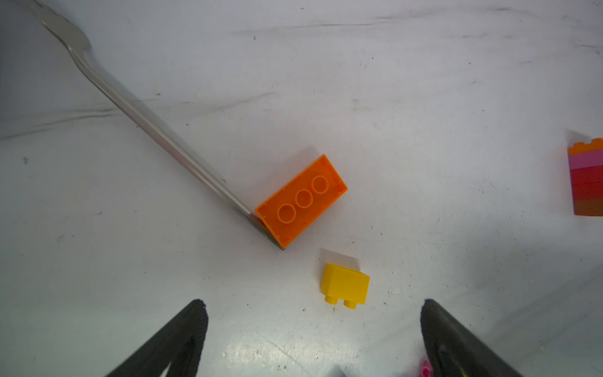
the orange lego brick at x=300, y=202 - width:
0.03 m.
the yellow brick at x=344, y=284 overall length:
0.03 m.
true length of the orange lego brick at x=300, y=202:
0.06 m.
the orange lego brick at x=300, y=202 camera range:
0.15 m.
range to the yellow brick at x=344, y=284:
0.15 m.
